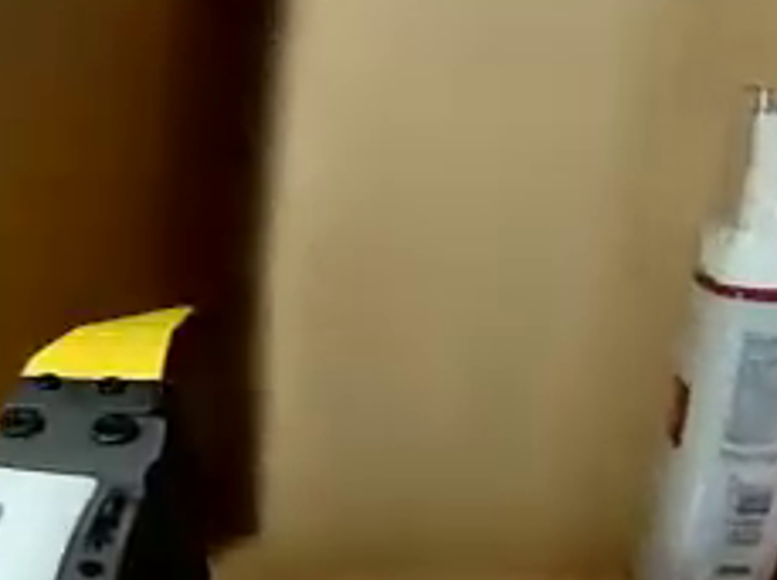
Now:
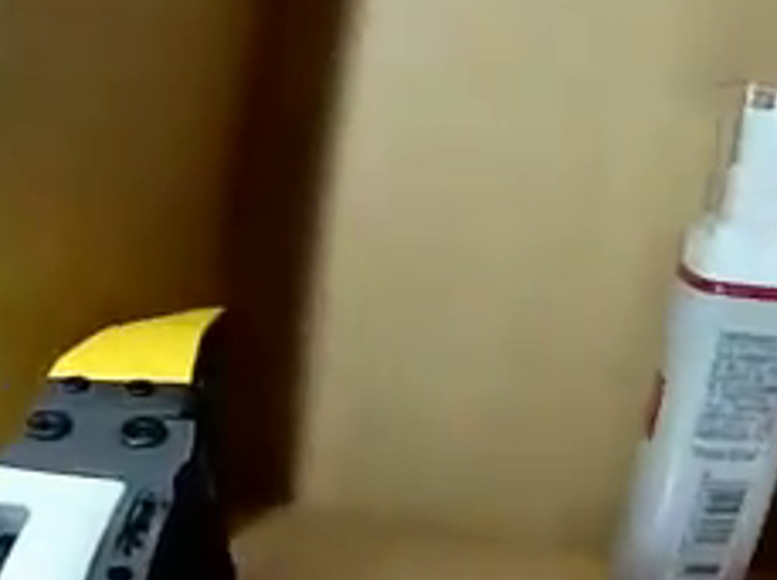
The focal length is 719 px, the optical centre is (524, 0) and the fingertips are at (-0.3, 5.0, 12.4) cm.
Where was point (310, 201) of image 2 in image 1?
[259, 216]
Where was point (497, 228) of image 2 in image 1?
[455, 240]
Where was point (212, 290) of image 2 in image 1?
[171, 295]
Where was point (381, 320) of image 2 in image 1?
[340, 336]
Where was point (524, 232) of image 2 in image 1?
[484, 243]
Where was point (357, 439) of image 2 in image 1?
[324, 458]
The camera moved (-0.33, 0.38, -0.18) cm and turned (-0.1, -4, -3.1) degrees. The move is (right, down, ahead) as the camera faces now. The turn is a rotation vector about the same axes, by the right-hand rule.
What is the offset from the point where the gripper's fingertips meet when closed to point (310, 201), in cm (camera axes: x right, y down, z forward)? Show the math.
In image 1: (259, 216)
Lens distortion: too large to triangulate
Depth by eye ≈ 15.7 cm
Right of the camera ≈ -5.0 cm
Down from the camera ≈ 4.7 cm
From the fingertips = (right, down, depth) − fingertips = (-5.0, 4.7, 15.7) − (-0.3, 5.0, 12.4) = (-4.7, -0.3, 3.3) cm
Would the fingertips close on that exact spot? no
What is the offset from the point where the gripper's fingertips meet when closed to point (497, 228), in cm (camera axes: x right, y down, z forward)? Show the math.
In image 1: (455, 240)
Lens distortion: too large to triangulate
Depth by eye ≈ 15.6 cm
Right of the camera ≈ -0.6 cm
Down from the camera ≈ 5.2 cm
From the fingertips = (right, down, depth) − fingertips = (-0.6, 5.2, 15.6) − (-0.3, 5.0, 12.4) = (-0.3, 0.2, 3.2) cm
Would the fingertips close on that exact spot? no
